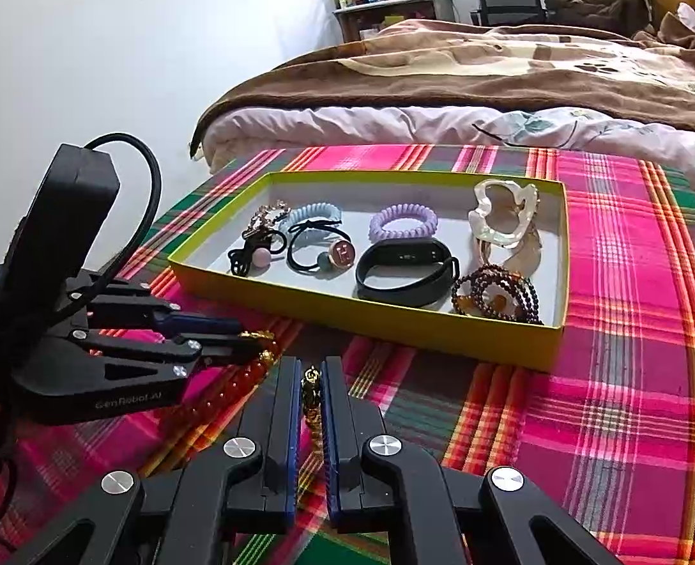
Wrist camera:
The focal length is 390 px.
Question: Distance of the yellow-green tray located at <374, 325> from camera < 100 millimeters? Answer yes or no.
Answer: no

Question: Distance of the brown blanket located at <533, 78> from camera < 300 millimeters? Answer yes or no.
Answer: no

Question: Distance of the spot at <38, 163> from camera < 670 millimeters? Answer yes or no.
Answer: no

